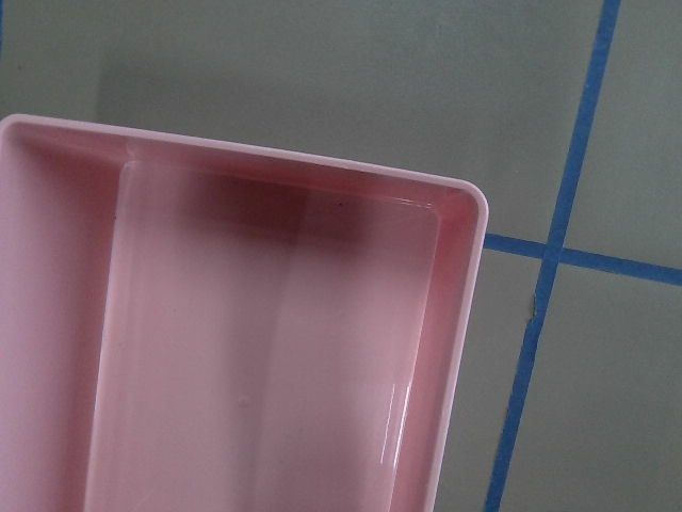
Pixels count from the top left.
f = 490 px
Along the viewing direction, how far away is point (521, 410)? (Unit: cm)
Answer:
33 cm
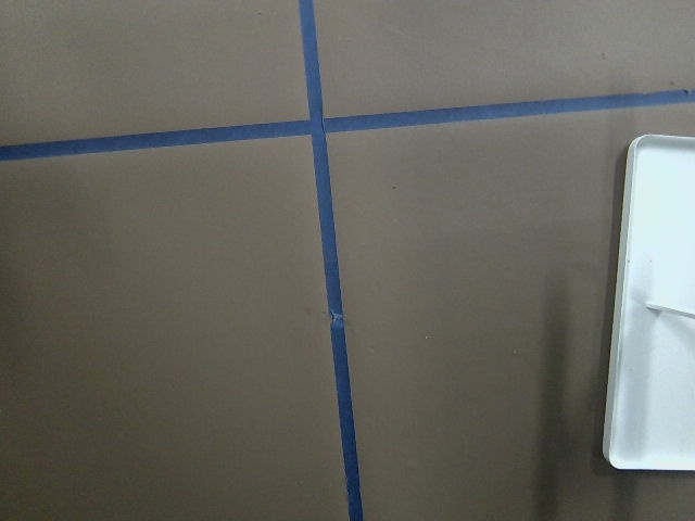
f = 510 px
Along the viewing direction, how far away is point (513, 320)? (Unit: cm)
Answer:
36 cm
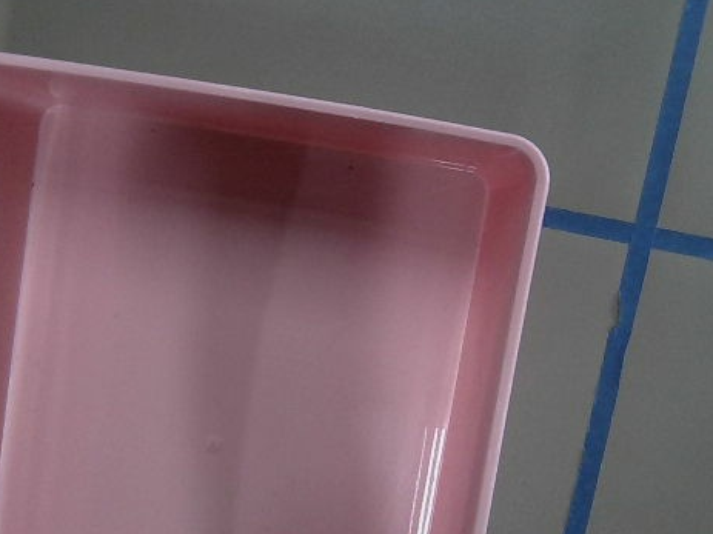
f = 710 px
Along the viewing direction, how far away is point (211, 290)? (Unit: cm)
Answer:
35 cm
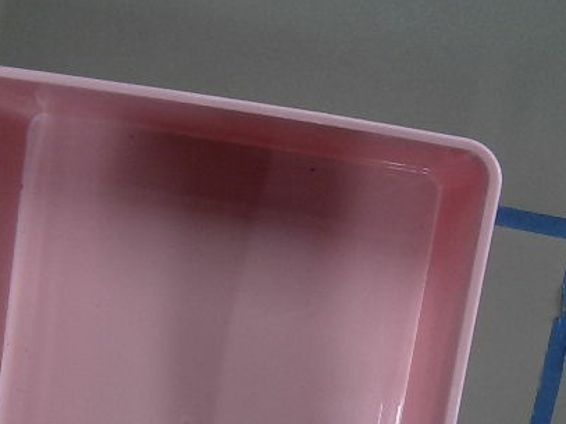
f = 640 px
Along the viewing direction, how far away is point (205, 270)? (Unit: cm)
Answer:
34 cm
